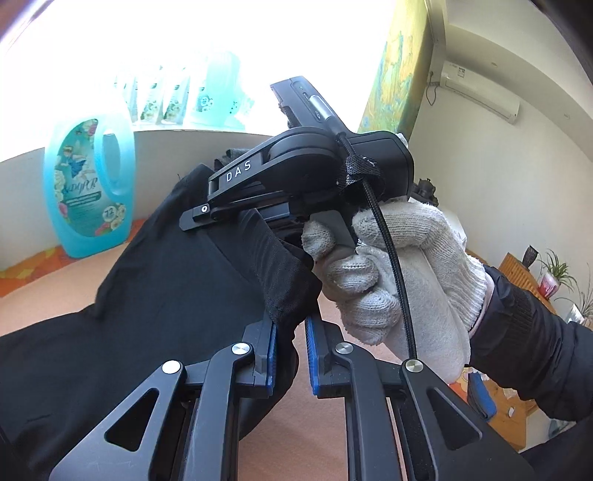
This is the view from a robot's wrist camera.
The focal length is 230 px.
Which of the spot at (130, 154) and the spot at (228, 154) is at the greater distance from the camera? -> the spot at (228, 154)
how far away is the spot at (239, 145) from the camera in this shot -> 477 millimetres
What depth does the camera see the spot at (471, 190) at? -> 1656 millimetres
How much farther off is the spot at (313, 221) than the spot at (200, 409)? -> 94 millimetres
